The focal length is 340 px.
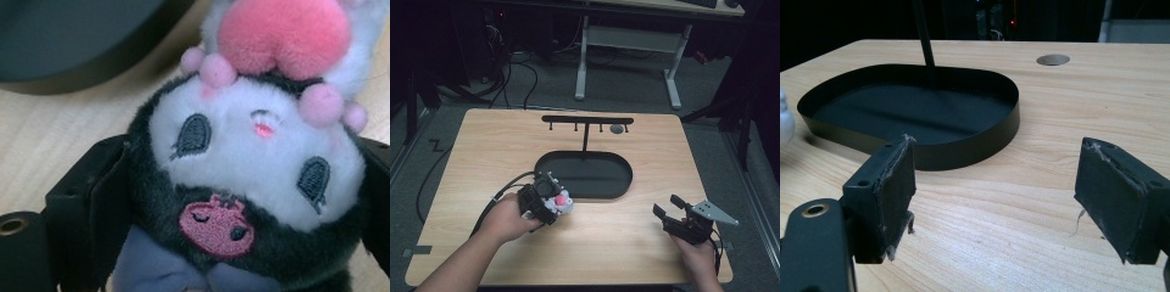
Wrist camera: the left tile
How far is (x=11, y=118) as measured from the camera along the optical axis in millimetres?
165

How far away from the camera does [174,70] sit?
15.8cm

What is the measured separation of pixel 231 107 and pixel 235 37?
14 mm

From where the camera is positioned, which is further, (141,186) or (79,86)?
(79,86)

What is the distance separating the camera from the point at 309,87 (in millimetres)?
71

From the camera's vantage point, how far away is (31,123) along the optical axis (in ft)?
0.537

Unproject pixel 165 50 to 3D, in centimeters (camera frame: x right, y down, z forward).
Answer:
(-1.4, -4.5, 15.8)

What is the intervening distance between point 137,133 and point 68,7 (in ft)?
0.369

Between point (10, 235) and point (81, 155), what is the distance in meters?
0.101

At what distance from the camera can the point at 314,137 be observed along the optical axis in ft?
0.229

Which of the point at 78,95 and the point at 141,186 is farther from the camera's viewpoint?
the point at 78,95

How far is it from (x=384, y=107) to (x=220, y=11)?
0.352ft

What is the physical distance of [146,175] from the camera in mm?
78

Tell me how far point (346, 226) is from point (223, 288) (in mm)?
30

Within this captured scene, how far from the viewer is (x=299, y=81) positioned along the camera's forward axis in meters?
0.071

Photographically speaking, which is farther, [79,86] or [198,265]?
[79,86]

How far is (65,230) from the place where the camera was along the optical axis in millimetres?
67

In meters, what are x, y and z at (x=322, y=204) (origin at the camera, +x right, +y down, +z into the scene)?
(0.027, 0.012, 0.069)

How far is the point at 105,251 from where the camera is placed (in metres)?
0.075

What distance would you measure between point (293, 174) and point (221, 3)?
4.2cm

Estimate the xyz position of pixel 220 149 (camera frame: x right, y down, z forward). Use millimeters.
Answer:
(5, 1, 70)
